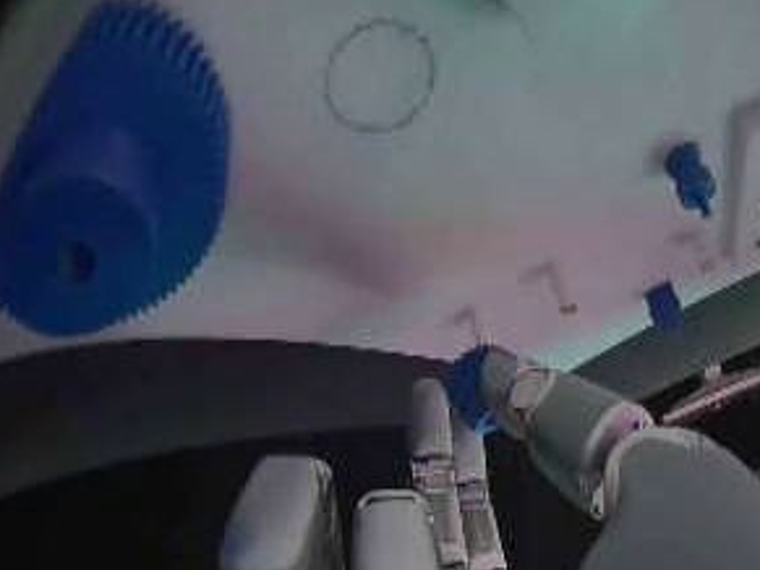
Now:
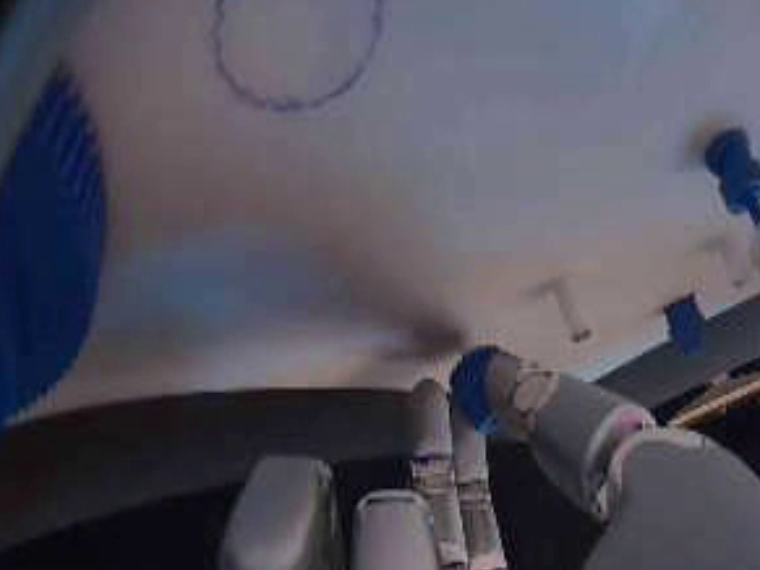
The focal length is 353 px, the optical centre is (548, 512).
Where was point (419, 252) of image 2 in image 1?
[444, 238]
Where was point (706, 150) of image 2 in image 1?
[665, 160]
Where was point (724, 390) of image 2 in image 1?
[718, 386]
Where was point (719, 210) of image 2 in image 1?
[675, 207]
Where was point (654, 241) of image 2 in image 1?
[628, 234]
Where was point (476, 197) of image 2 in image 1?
[488, 199]
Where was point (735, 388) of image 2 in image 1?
[728, 384]
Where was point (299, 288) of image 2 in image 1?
[353, 259]
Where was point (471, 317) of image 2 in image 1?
[479, 294]
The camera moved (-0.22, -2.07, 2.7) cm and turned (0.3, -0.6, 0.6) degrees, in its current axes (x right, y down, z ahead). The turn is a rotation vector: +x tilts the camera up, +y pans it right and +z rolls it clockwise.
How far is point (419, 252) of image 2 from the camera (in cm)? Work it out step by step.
In image 1: (444, 238)
Lens distortion: too large to triangulate
Depth ≈ 7.7 cm
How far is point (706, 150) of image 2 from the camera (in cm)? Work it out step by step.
In image 1: (665, 160)
Lens distortion: too large to triangulate
Depth ≈ 7.2 cm
